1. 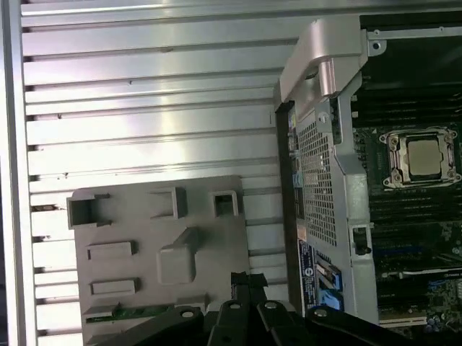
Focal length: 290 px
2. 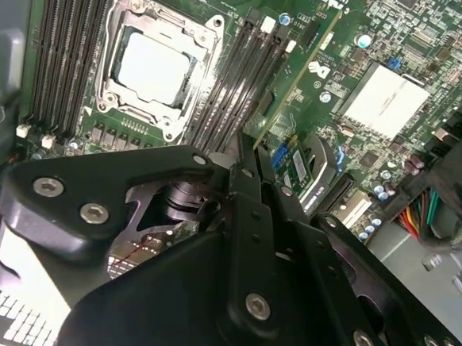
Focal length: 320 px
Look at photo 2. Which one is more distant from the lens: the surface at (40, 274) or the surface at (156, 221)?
The surface at (156, 221).
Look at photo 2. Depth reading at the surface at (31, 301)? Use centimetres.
About 7.2 cm.
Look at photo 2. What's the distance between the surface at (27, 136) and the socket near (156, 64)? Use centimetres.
Around 13.5 cm.
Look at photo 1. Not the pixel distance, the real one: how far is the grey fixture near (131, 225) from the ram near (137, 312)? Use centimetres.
Around 10.6 cm.
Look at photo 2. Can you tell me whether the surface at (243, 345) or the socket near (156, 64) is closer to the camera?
The closer one is the surface at (243, 345).
